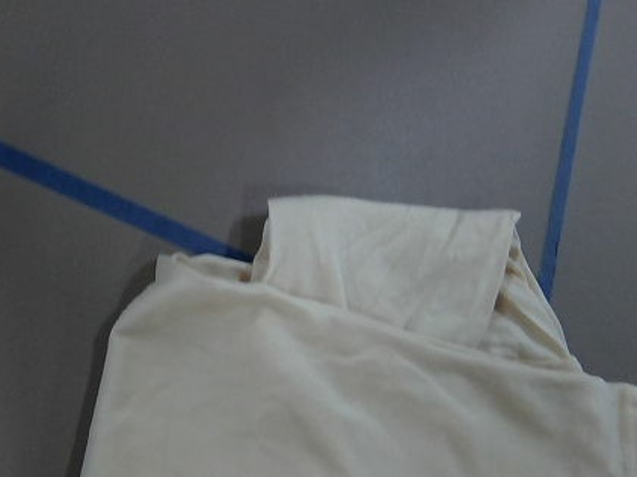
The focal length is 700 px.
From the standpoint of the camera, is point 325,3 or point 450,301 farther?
point 325,3

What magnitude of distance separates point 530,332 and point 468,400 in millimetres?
56

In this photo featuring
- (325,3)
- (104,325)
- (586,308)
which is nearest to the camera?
(104,325)

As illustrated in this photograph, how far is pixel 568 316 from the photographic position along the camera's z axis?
1.284 feet

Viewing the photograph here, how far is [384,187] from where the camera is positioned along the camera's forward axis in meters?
0.36

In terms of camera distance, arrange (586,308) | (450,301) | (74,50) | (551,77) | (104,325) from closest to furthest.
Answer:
1. (104,325)
2. (74,50)
3. (450,301)
4. (586,308)
5. (551,77)

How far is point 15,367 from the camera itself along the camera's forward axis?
0.27 m

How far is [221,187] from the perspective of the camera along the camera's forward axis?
320 millimetres

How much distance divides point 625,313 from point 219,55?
26.5 cm

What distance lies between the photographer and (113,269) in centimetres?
29.1

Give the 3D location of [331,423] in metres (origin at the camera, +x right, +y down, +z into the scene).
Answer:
(0.005, 0.080, 0.304)

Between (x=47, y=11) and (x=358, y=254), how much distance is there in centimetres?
17.7

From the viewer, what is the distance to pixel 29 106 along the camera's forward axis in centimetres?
29.1

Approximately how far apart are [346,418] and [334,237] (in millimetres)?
81

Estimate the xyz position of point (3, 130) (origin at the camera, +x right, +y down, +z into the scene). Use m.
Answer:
(-0.132, -0.045, 0.284)

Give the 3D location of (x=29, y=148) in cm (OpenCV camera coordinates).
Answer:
(-12.2, -3.8, 28.7)

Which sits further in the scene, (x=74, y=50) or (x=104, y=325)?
(x=74, y=50)

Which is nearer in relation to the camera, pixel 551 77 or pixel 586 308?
pixel 586 308

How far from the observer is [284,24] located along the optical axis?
0.35m

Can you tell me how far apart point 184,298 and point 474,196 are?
0.17m

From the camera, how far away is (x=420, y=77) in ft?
1.26

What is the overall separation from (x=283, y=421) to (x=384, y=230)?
3.99 inches

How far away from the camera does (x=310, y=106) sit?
1.147 ft
